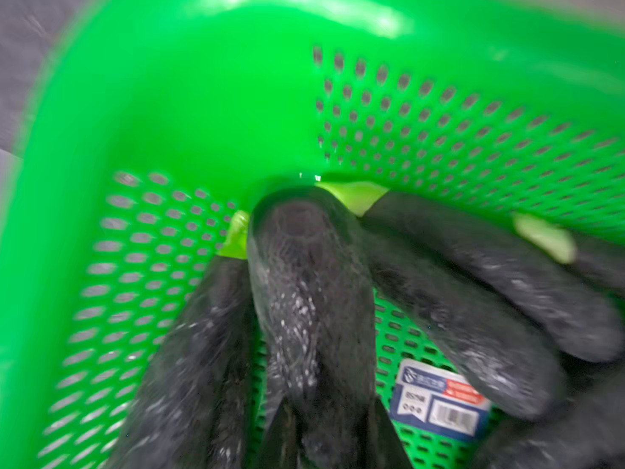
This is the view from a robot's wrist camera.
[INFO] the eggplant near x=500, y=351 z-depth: 12.2cm
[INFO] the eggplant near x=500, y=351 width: 3.3cm
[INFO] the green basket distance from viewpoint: 9.2cm
